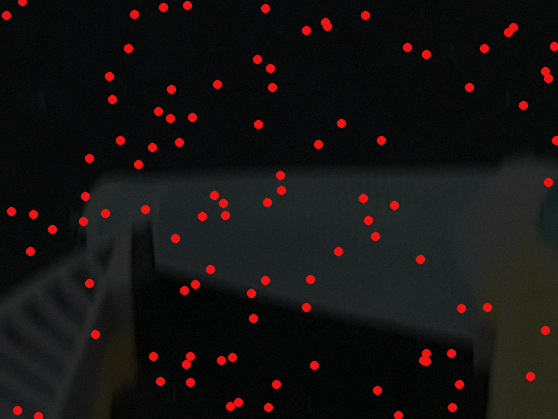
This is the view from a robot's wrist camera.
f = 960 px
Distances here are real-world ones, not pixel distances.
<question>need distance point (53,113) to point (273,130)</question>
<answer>~0.088 m</answer>
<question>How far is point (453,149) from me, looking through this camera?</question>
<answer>Looks like 0.400 m.</answer>
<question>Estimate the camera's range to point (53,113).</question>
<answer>The depth is 0.370 m.</answer>
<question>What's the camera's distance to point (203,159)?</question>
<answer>0.371 m.</answer>
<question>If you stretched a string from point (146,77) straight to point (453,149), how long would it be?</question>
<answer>Roughly 0.129 m in a straight line.</answer>
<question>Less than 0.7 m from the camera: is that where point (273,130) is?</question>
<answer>Yes.</answer>
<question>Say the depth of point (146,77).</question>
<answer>Roughly 0.390 m from the viewpoint.</answer>
